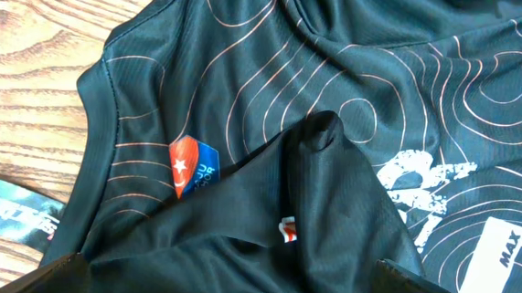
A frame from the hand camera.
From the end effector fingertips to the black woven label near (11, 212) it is 5.0 inches.
